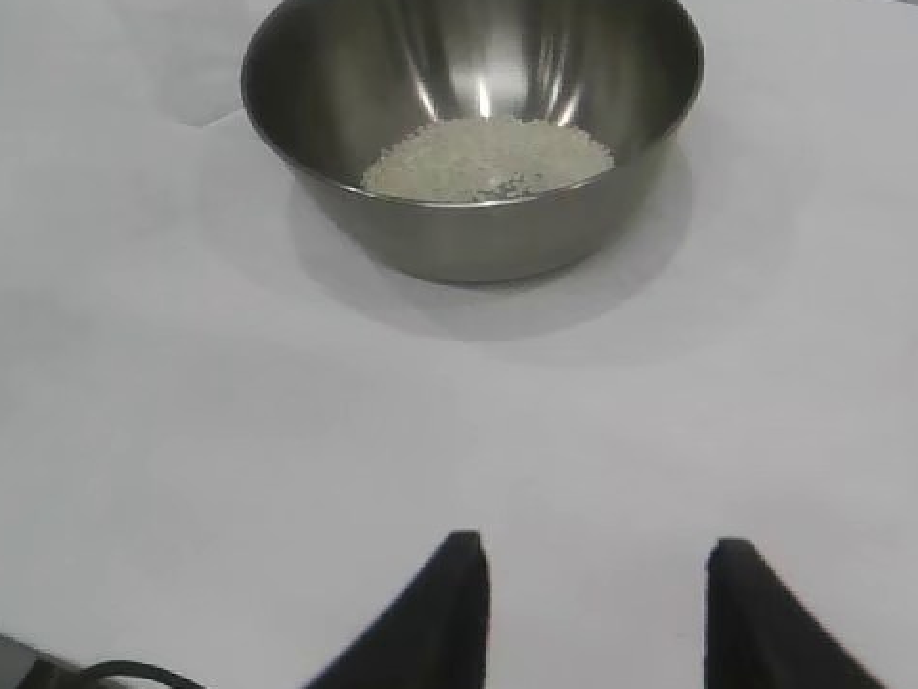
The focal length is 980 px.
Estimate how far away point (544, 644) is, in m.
0.304
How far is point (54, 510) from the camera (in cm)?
33.3
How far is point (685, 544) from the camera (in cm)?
32.7
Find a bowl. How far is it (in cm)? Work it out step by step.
Pixel: (477, 240)
Edges: (245, 110), (689, 110)
Apparent size = 689 − 245 = 444 px
Real size ≈ 16.5 cm
Distance = focal length × real size / apparent size = 980 × 16.5 / 444 = 36.4 cm
